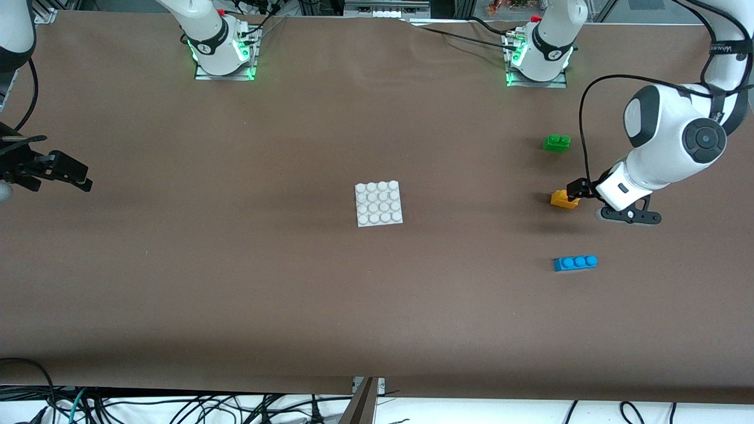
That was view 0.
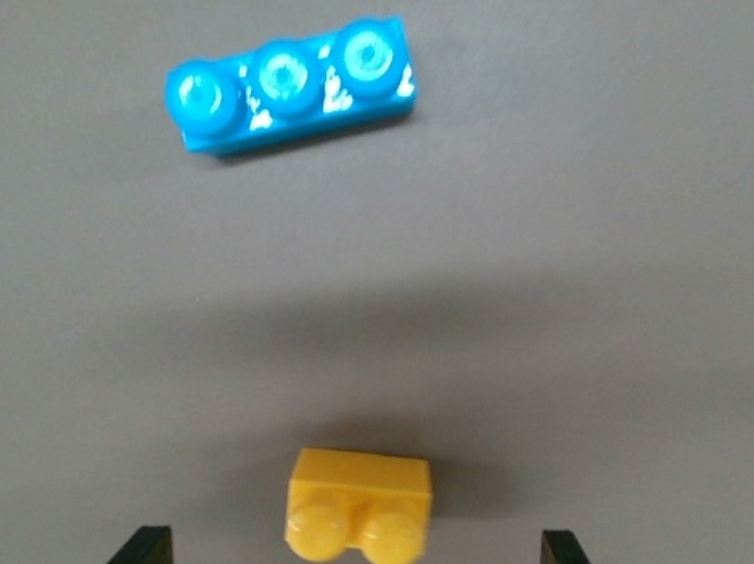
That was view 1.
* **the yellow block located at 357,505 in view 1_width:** 4.4cm.
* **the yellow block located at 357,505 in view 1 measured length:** 6.3cm.
